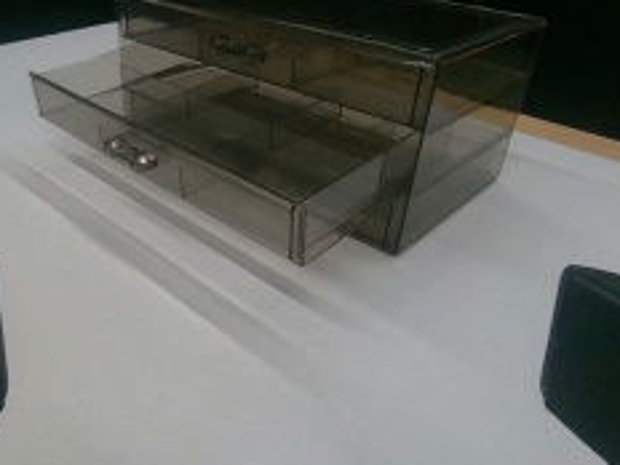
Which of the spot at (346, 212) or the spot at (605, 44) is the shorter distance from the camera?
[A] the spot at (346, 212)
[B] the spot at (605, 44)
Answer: A
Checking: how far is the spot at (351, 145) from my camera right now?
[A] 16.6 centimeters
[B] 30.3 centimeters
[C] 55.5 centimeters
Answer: B
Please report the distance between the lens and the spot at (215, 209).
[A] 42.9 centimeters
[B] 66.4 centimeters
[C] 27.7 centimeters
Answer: C
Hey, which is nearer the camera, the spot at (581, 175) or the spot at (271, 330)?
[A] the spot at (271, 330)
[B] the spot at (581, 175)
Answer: A
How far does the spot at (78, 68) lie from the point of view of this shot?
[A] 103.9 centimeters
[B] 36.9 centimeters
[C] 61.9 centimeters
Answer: B
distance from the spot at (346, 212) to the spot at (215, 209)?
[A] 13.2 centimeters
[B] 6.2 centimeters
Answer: B
